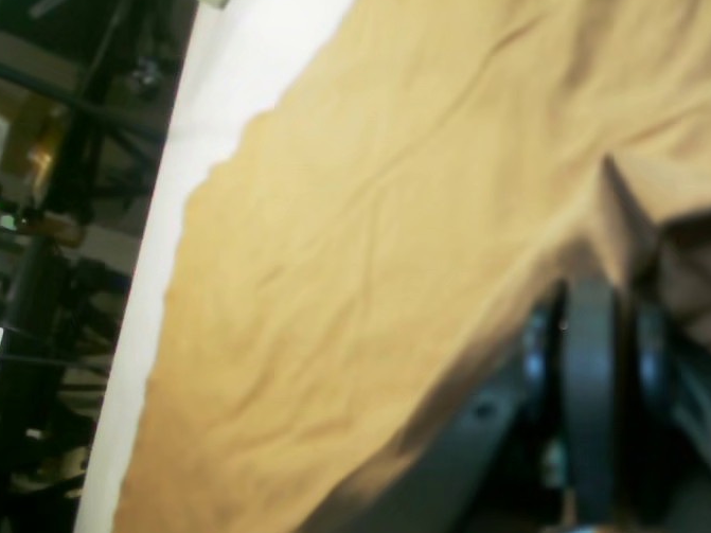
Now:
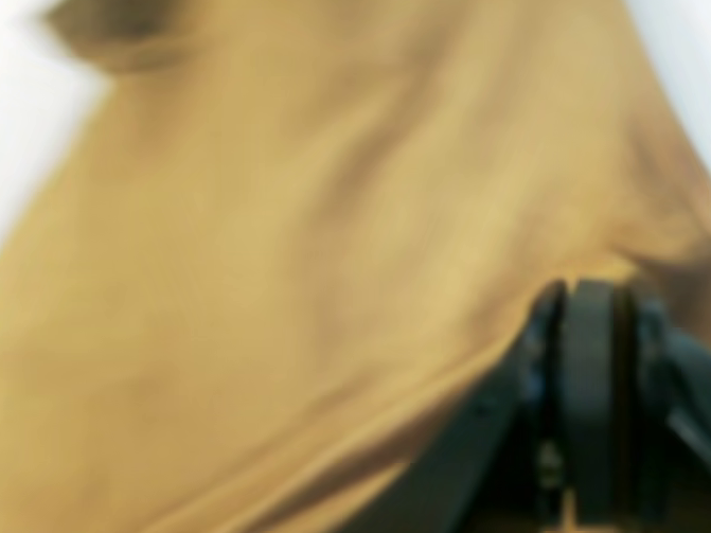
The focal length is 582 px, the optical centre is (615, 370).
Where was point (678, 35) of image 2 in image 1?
out of view
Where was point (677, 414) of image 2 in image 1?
on the gripper
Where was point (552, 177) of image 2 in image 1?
out of view
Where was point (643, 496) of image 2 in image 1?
on the gripper
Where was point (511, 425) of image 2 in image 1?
on the gripper
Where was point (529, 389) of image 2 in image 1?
on the gripper
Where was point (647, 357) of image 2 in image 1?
on the gripper
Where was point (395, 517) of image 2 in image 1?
on the gripper
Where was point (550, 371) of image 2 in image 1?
on the gripper
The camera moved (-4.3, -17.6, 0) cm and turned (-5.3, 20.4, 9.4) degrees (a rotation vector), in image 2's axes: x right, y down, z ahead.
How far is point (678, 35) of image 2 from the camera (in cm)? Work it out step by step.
Match in image 1: out of view, so can't triangulate
Estimated depth ≈ 17.7 cm
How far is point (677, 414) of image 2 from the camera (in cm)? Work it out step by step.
Match in image 1: it moves with the camera, so can't triangulate
Estimated depth ≈ 8.8 cm
